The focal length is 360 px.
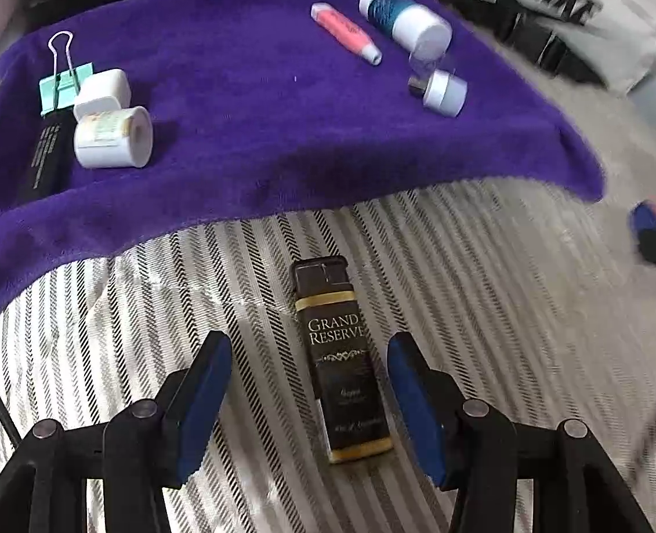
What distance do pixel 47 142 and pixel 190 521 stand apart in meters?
0.192

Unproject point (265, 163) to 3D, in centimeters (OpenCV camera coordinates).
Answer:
(-2.2, -3.7, 12.2)

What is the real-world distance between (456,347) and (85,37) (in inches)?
12.48

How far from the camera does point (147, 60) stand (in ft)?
0.634

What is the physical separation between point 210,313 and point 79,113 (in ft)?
0.425

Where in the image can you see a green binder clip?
[64,84]

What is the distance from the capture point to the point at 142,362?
0.389 ft

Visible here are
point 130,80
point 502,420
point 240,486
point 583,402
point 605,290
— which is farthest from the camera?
point 130,80

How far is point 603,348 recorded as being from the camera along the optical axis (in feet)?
0.468

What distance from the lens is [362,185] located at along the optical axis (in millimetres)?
152

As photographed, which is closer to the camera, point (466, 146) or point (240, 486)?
point (240, 486)

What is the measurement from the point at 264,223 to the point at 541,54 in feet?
1.063

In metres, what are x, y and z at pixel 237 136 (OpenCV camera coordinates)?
(-0.045, -0.065, 0.167)

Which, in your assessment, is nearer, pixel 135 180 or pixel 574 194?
pixel 135 180

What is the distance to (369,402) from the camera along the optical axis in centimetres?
11.4

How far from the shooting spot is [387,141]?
0.134 metres

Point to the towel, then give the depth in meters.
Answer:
(258, 124), 0.172 meters

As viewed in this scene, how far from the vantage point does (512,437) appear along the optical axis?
6.6cm

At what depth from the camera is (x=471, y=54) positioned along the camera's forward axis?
20.4 cm
